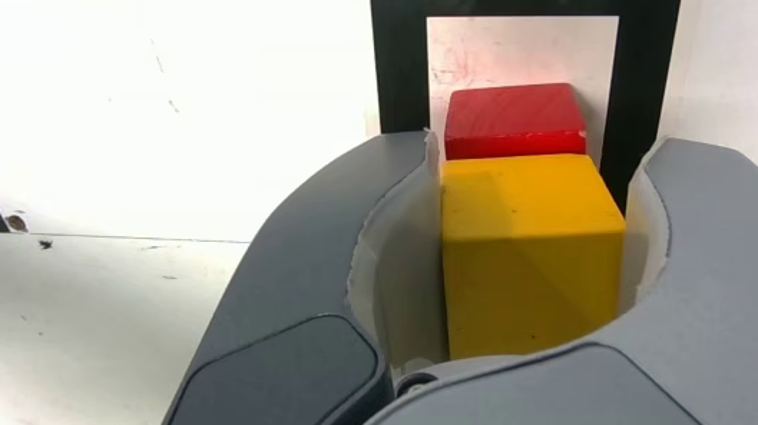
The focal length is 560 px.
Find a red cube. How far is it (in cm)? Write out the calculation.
Position in the image: (510, 119)
Opposite edges: (446, 124), (584, 117)
Span in pixels = sqrt((584 - 446)^2 + (124 - 117)^2) = 138 px
True span: about 4.0 cm
Depth = focal length * true span / span in pixels = 560 * 4.0 / 138 = 16.2 cm
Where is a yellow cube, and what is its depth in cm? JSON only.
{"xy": [528, 252], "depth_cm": 11.8}
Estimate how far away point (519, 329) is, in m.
0.12
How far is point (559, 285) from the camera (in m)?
0.12
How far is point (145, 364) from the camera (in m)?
0.28
